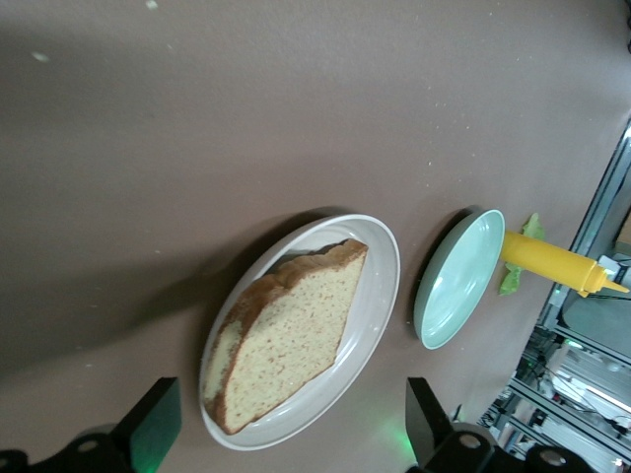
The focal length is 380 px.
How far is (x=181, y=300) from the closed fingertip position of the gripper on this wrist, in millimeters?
97

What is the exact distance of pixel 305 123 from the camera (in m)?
0.240

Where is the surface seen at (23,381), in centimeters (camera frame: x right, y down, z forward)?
(-13.9, 6.6, 17.8)

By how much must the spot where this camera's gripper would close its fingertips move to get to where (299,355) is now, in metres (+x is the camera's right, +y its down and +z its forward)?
(-0.003, 0.016, 0.097)

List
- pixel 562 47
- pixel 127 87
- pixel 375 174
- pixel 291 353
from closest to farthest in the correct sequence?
pixel 127 87, pixel 291 353, pixel 375 174, pixel 562 47

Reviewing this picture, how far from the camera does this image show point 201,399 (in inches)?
8.92

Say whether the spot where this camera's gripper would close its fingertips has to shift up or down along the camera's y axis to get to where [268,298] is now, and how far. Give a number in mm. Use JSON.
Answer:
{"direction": "up", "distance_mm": 30}

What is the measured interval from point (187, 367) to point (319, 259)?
0.368 feet

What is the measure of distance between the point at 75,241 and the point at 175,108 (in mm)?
76

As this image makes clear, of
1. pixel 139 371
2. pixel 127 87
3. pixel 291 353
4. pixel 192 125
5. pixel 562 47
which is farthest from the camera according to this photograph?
pixel 562 47

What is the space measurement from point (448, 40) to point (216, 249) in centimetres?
25.7

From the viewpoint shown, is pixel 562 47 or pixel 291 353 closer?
pixel 291 353

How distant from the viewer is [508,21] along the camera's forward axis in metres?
0.376

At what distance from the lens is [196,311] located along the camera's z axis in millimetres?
237

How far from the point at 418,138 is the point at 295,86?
0.155 m

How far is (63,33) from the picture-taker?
0.461 feet

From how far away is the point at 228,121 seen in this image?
202mm

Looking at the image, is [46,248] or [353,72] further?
[353,72]

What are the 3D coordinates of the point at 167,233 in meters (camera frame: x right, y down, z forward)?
(-0.080, -0.004, 0.202)

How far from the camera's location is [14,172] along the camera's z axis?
0.146 meters

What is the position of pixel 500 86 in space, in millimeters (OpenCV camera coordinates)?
(200, -170, 417)

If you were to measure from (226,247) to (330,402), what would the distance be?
206 mm

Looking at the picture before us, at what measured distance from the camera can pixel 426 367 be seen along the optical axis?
0.627m

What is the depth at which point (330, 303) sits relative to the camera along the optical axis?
266 millimetres

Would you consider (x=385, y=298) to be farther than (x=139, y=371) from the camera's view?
Yes

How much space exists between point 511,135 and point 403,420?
1.587ft

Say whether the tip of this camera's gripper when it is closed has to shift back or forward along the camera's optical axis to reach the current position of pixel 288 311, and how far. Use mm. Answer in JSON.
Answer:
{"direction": "forward", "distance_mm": 66}
